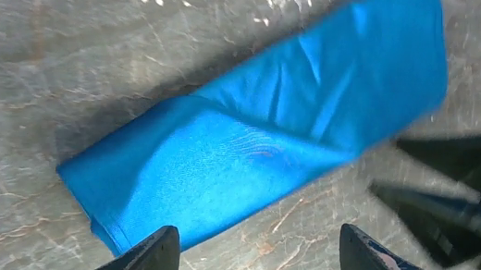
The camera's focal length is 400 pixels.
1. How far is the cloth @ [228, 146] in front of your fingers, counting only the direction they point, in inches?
2.9 in.
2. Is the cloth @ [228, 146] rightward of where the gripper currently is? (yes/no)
No.
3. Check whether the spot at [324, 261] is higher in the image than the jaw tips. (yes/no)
No.
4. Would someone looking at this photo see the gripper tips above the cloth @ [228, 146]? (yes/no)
No.
